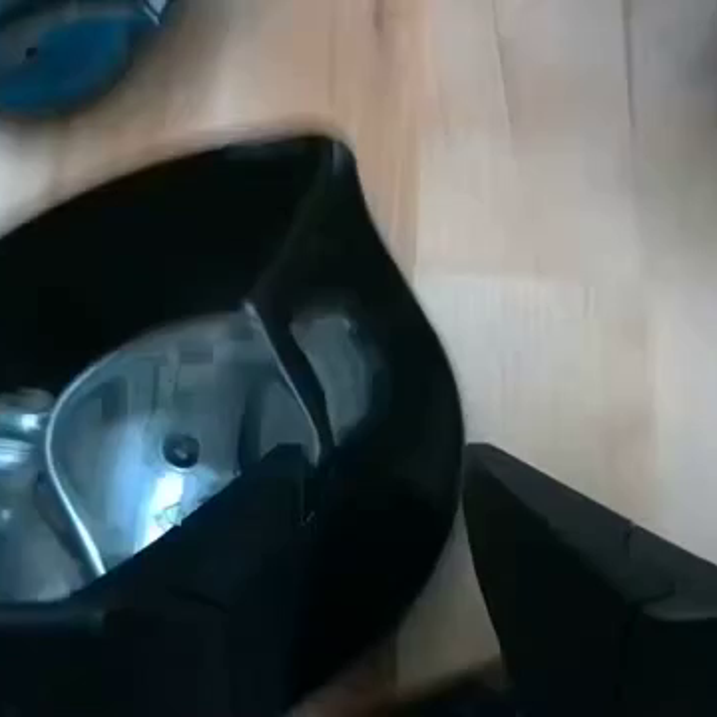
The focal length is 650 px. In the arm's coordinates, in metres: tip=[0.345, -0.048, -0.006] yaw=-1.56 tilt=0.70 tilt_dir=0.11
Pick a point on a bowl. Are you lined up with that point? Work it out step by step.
Bowl: pixel (267, 526)
Going straight down, the gripper lands at: (388, 477)
Offset right in the image ≈ -0.014 m
Offset up in the image ≈ -0.011 m
Image right, in the arm's axes = (cos(yaw), sin(yaw)) = (cos(-1.56), sin(-1.56)) = (0.011, -1.000)
Image up, in the arm's axes = (-sin(yaw), cos(yaw)) = (1.000, 0.011)
Move = offset right × image right + offset up × image up = -0.014 × (0.011, -1.000) + (-0.011) × (1.000, 0.011) = (-0.011, 0.014) m
Target = tip + move = (0.345, -0.048) + (-0.011, 0.014) = (0.334, -0.034) m
Length of the move = √((-0.011)² + 0.014²) = 0.018 m
Lined up (within 0.02 m)? 0.018 < 0.02, so yes
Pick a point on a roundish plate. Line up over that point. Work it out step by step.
Roundish plate: pixel (168, 401)
Going straight down, the gripper lands at: (388, 477)
Offset right in the image ≈ -0.038 m
Offset up in the image ≈ 0.014 m
Image right, in the arm's axes = (cos(yaw), sin(yaw)) = (cos(-1.56), sin(-1.56)) = (0.011, -1.000)
Image up, in the arm's axes = (-sin(yaw), cos(yaw)) = (1.000, 0.011)
Move = offset right × image right + offset up × image up = -0.038 × (0.011, -1.000) + 0.014 × (1.000, 0.011) = (0.014, 0.038) m
Target = tip + move = (0.345, -0.048) + (0.014, 0.038) = (0.359, -0.010) m
Length of the move = √(0.014² + 0.038²) = 0.040 m
Lined up before moving (within 0.02 m)? 0.040 ≥ 0.02, so no
